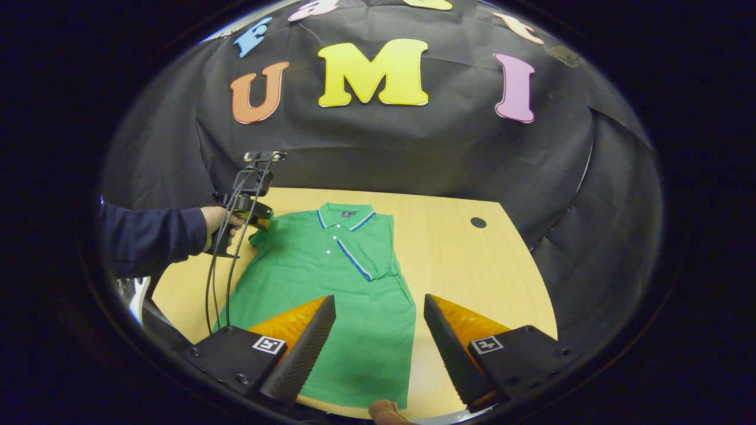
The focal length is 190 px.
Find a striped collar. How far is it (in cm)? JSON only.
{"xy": [350, 216], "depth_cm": 57.3}
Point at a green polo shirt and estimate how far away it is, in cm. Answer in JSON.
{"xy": [326, 255], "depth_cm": 43.7}
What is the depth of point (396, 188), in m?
0.682
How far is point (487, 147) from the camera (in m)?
0.512
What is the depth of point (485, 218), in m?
0.564
